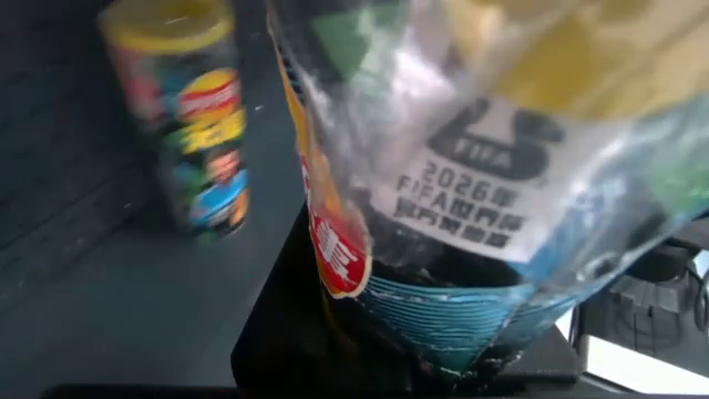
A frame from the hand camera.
camera range to the surface at <675, 303> (centimetres) ... 50.6
the surface at <598, 360> depth estimate (centimetres) ... 45.7
sensor-to-surface at <94, 186> distance (centimetres) ... 30.1
